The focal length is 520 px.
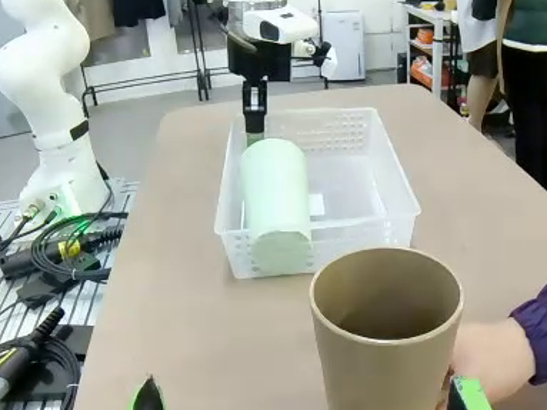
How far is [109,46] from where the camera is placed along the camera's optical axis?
396.6cm

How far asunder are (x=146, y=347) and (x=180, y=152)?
1.592ft

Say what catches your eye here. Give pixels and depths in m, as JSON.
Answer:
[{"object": "brown cup", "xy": [386, 346], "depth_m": 0.244}]

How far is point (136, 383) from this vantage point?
441 millimetres

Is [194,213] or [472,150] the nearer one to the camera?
[194,213]

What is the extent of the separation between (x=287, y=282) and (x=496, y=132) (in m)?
2.856

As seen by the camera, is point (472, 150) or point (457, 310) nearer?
point (457, 310)

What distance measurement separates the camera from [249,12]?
611 millimetres

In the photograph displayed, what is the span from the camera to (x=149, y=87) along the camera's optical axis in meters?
4.182

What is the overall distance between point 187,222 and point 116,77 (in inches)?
148.35

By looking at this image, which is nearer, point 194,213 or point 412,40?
point 194,213

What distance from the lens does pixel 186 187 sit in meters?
0.783

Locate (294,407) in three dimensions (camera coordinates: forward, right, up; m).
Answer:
(0.402, 0.017, -0.166)

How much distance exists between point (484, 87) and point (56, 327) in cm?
224.0

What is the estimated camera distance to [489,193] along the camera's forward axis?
2.207 feet

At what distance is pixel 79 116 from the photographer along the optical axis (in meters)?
0.942

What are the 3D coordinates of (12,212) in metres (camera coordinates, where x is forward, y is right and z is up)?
(1.089, -0.603, -0.010)

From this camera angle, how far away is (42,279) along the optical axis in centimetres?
82.5
